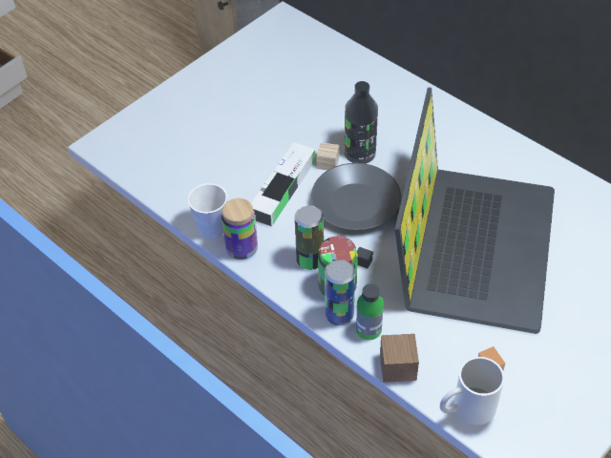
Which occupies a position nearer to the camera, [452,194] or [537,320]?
[537,320]

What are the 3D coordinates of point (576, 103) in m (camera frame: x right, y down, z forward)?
(0.532, -0.247, 1.922)

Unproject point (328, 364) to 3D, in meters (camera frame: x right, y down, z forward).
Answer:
(0.062, 0.358, 2.573)

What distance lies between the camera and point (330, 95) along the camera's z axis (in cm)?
217.4

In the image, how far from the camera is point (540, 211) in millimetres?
1928

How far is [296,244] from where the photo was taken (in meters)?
1.824

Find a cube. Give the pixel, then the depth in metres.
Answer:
(327, 156), 1.999 metres

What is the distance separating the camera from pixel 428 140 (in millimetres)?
1850

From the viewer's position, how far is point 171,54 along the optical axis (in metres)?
3.394

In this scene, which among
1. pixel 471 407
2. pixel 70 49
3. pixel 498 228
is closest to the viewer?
pixel 471 407

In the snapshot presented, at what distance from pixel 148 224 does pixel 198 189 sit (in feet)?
3.438

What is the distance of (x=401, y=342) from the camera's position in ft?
5.520

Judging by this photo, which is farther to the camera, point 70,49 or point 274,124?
point 70,49

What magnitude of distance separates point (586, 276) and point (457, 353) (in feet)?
1.011

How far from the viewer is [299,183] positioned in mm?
1998

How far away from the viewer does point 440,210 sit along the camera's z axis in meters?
1.935

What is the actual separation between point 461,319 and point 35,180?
1705 mm

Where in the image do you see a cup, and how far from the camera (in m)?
(205,204), 1.918 m

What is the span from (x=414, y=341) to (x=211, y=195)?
0.504m
